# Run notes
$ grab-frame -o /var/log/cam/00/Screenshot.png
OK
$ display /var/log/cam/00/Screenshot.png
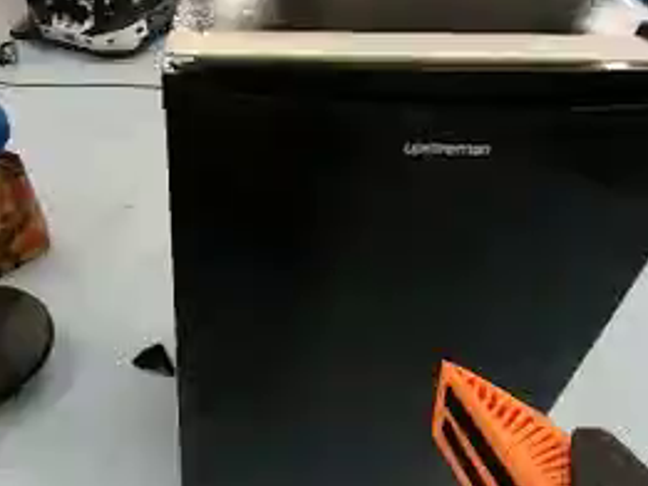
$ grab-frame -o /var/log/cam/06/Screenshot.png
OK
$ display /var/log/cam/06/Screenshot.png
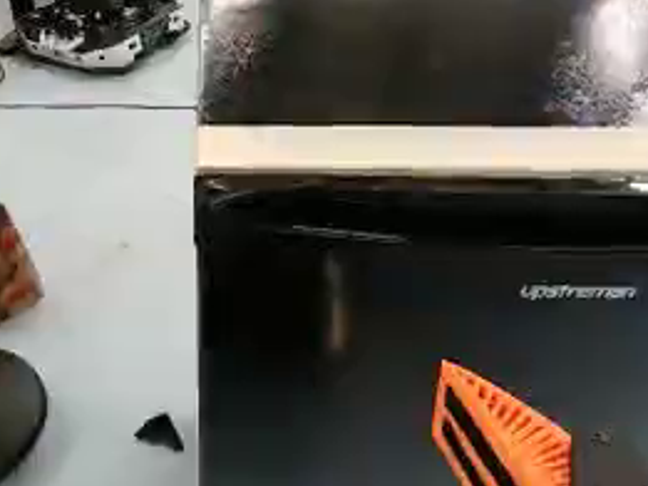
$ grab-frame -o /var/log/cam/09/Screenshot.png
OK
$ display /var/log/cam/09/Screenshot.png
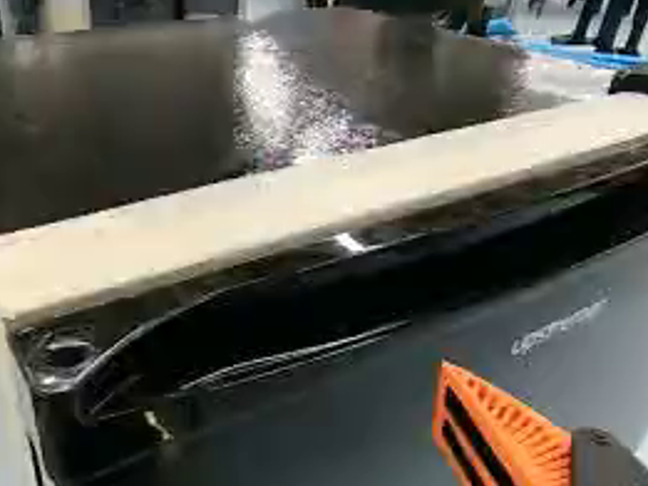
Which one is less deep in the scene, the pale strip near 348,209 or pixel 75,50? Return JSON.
{"value": "pale strip near 348,209"}
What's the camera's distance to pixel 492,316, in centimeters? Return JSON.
{"value_cm": 24.5}
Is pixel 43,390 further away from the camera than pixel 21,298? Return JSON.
{"value": false}
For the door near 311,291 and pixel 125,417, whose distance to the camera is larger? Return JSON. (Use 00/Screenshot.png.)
{"value": "pixel 125,417"}
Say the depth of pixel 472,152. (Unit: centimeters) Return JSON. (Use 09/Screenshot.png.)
{"value_cm": 29.4}
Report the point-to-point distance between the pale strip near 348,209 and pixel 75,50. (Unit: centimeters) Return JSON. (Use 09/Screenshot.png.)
{"value_cm": 28.8}
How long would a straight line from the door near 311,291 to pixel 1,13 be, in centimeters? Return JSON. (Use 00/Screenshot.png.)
{"value_cm": 262.6}
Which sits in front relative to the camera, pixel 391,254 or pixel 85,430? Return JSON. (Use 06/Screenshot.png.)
{"value": "pixel 391,254"}
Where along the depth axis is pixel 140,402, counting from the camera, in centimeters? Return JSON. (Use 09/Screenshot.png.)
{"value_cm": 15.3}
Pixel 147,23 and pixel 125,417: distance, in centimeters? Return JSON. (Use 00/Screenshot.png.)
{"value_cm": 179.0}
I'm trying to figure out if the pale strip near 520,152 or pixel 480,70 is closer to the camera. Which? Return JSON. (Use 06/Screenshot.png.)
{"value": "pale strip near 520,152"}
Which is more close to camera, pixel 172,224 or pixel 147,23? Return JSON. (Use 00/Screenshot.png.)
{"value": "pixel 172,224"}
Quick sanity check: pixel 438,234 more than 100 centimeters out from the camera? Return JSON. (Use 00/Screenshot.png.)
{"value": false}
